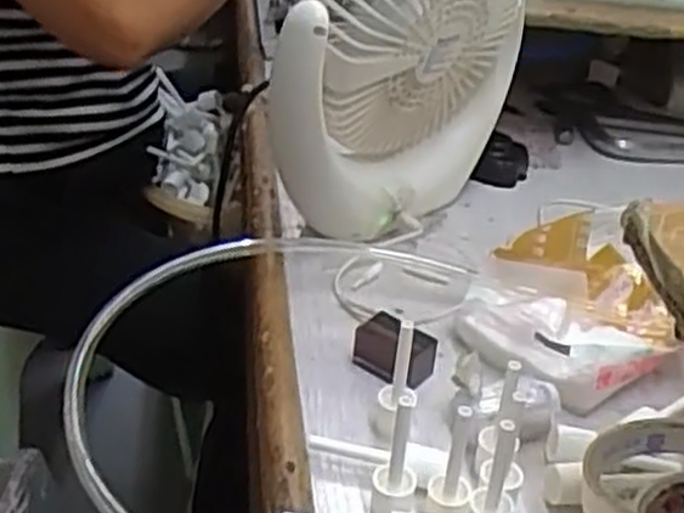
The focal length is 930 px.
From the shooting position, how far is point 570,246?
1.696 ft

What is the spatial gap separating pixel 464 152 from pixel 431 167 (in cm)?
2.7

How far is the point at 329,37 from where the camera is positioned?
51.6cm

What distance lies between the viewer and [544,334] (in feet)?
1.542

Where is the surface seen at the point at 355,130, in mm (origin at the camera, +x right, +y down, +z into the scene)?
(9, -78, 570)

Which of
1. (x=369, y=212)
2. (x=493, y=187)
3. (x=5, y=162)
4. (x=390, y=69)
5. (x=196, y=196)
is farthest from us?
(x=196, y=196)

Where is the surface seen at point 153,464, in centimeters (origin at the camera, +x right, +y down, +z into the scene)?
(-26.0, 28.8, 132.1)

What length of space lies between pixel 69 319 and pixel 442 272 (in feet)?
1.575

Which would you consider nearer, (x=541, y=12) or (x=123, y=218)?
(x=541, y=12)

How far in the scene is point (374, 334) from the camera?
1.602 feet

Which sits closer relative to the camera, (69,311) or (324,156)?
(324,156)

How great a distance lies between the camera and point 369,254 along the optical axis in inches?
22.16

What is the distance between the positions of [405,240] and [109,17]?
28.2 centimetres

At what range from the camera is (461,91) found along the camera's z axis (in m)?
0.619

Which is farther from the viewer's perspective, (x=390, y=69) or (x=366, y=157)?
(x=366, y=157)

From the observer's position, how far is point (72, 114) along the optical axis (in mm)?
887

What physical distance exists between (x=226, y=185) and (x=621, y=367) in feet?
2.015

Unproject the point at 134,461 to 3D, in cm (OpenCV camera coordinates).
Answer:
(-28.7, 28.3, 132.3)

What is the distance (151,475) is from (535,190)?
838mm

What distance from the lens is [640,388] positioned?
0.499 meters

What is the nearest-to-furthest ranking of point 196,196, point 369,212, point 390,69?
point 390,69, point 369,212, point 196,196

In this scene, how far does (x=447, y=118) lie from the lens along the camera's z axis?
0.632 metres

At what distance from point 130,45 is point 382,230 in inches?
9.53
